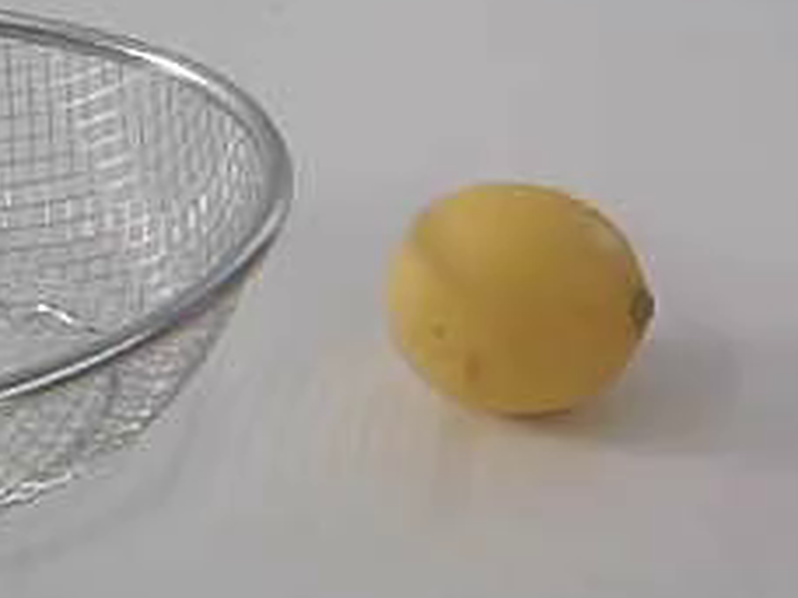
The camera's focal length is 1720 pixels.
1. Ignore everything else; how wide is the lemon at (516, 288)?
About 2.5 inches
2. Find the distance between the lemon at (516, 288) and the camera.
About 16.4 inches
